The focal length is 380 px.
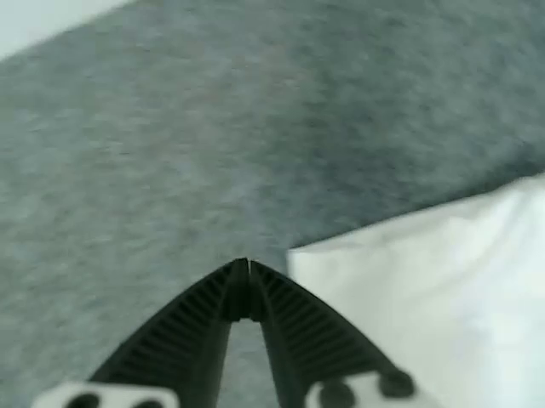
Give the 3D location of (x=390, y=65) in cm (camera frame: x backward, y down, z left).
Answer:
(-26.3, -9.5, -8.1)

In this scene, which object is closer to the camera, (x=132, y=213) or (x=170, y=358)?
(x=170, y=358)

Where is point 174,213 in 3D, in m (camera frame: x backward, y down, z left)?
(-0.262, 0.006, 0.066)

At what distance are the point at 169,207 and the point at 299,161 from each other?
9.4 centimetres

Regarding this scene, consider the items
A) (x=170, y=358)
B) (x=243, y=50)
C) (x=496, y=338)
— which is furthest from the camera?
(x=243, y=50)

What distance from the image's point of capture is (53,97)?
0.920ft

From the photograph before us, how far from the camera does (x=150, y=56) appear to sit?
27.9 centimetres

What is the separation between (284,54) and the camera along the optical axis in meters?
0.271

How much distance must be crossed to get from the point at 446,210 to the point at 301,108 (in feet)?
0.380

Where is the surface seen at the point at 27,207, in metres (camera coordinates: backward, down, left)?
(-0.271, 0.002, 0.171)

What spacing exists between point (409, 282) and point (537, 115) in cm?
13.7

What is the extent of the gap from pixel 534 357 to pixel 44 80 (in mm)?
375

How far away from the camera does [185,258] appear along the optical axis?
256 mm

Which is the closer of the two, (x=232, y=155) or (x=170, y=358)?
(x=170, y=358)

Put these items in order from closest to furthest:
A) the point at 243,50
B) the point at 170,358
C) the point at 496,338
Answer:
the point at 170,358 → the point at 496,338 → the point at 243,50

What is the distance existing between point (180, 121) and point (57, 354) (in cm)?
17.5

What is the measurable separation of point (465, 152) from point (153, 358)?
0.765ft

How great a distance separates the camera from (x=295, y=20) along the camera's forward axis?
273 mm

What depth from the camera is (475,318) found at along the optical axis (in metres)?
0.234

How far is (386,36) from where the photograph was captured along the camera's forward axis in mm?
266

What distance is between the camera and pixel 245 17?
0.906ft

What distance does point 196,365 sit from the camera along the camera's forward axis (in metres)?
0.086
